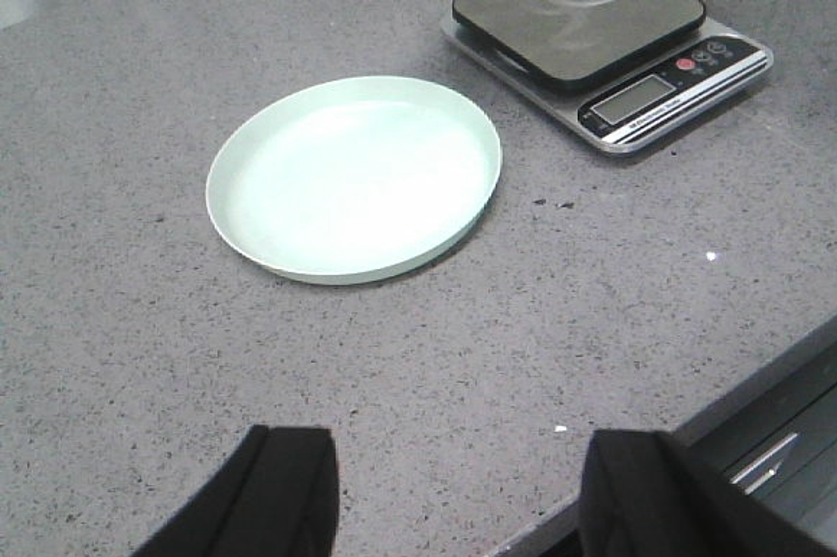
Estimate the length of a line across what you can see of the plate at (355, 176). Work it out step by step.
Real size ≈ 18.1 cm
Edge pixels: (205, 199), (502, 162)
Size in the image = √((502 - 205)² + (199 - 162)²) = 299 px
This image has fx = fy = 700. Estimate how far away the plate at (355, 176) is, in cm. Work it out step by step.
Depth = focal length × real size / size in the image = 700 × 18.1 / 299 = 42.4 cm
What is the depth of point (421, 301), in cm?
39.1
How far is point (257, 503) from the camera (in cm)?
9.0
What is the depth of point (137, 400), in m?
0.368
